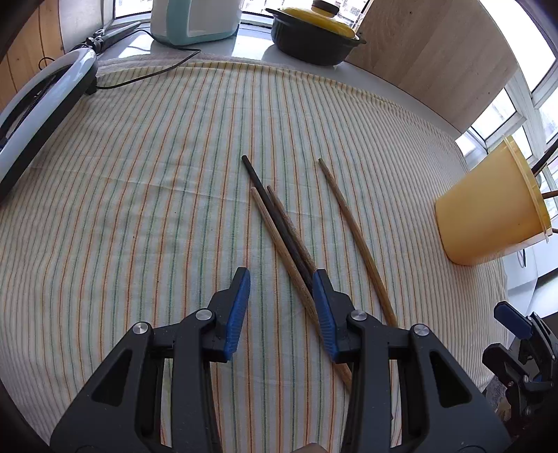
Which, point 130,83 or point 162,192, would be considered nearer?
point 162,192

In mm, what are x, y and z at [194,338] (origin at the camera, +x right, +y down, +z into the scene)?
(-30, 41, 63)

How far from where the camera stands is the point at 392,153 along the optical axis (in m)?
0.236

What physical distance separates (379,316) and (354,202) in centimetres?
9.7

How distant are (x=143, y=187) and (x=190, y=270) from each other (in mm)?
67

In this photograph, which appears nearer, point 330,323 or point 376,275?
point 330,323

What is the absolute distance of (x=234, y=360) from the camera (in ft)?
0.332

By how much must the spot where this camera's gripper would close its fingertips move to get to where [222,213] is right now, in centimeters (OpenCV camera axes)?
(-3.7, -3.9, 0.6)

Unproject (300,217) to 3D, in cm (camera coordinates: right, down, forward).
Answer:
(1.5, -0.2, 15.4)

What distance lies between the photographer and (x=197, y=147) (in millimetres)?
152

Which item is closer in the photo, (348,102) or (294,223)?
(294,223)

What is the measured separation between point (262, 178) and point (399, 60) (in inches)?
19.80

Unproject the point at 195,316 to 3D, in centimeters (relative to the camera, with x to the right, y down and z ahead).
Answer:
(-3.3, 3.8, 7.4)

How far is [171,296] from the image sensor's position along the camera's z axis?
0.348 ft

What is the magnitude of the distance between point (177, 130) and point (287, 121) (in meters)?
0.105

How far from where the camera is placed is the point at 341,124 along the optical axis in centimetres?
22.4

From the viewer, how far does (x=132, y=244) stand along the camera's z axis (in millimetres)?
109

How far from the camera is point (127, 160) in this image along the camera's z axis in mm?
129

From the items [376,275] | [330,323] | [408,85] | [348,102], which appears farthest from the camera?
[408,85]

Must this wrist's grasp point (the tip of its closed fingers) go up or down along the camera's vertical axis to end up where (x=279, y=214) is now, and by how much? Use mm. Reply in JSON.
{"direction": "up", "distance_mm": 39}

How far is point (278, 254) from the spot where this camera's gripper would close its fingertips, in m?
0.015

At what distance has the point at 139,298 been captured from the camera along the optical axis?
0.324 feet

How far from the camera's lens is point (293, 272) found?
5.18 inches

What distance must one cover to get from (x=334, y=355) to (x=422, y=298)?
0.491 ft

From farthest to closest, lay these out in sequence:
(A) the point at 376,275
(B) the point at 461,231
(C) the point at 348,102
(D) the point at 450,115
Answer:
(D) the point at 450,115 → (C) the point at 348,102 → (B) the point at 461,231 → (A) the point at 376,275

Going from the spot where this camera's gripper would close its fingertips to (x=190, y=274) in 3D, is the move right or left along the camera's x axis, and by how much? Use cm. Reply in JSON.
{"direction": "left", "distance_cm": 5.2}

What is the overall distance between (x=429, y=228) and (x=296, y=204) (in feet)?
0.543
